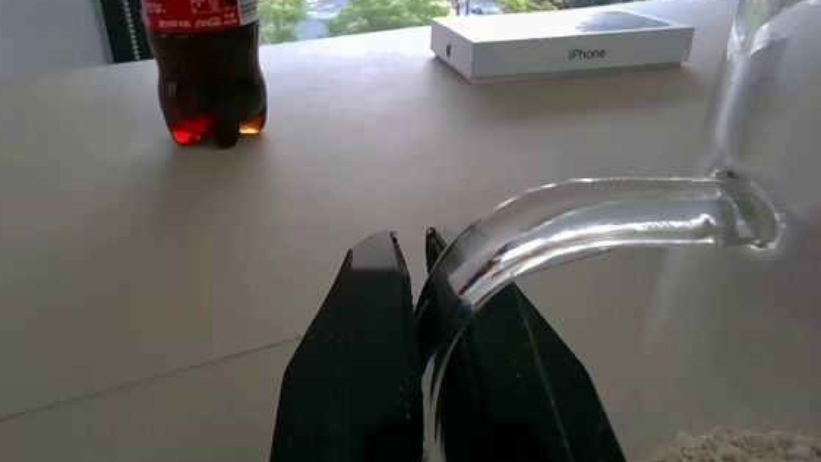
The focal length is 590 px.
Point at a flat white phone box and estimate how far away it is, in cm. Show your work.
Location: (559, 41)
Edges: (432, 50), (692, 35)
Apparent span = √((692 - 432)² + (50 - 35)²) = 260 px
Real span ≈ 21.6 cm
Distance = focal length × real span / apparent span = 590 × 21.6 / 260 = 49.0 cm
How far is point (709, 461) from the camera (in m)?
0.129
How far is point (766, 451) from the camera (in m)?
0.130
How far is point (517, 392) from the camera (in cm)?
6.3
